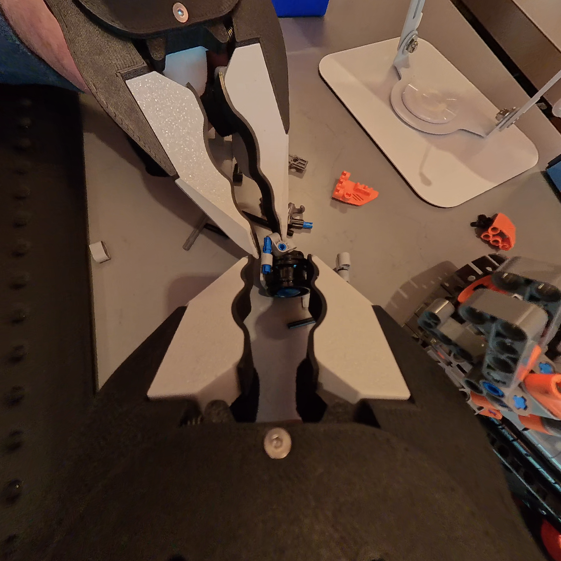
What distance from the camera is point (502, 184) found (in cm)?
23.8

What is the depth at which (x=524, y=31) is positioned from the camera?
0.340m

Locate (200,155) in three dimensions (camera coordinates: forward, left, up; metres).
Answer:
(0.118, 0.040, 0.063)

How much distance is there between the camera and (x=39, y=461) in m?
0.117

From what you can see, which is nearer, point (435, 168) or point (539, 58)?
point (435, 168)

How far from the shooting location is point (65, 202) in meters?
0.170

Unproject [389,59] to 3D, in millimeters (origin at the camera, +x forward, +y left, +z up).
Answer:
(281, -130, 263)

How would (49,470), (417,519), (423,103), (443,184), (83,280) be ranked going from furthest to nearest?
1. (423,103)
2. (443,184)
3. (83,280)
4. (49,470)
5. (417,519)

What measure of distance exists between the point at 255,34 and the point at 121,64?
6.4cm

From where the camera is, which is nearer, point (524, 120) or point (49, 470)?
point (49, 470)

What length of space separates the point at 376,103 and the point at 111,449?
33.6 centimetres

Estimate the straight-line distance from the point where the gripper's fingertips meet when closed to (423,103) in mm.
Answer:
250

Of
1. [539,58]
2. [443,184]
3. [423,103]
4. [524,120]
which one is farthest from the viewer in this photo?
[539,58]

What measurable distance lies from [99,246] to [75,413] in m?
0.107

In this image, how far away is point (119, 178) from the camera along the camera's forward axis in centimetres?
19.6

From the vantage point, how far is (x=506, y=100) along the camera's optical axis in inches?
11.13

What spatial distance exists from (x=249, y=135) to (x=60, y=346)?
162 mm

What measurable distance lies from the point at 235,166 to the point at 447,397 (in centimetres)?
21.1

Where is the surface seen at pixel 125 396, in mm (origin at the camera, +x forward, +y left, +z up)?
(61, 40, -30)

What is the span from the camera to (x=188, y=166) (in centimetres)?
11.7

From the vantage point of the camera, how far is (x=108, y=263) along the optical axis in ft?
0.568

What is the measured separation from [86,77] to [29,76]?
14.0 centimetres

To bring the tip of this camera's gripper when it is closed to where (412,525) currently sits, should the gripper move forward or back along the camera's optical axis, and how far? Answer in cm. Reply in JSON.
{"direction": "back", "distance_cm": 11.3}

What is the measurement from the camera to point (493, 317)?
0.062m

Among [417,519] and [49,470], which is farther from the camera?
[49,470]

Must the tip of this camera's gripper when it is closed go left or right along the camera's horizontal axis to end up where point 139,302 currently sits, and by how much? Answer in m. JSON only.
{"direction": "left", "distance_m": 0.101}

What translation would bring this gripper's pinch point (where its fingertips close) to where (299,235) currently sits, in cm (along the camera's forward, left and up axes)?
(4.5, -1.5, 2.3)
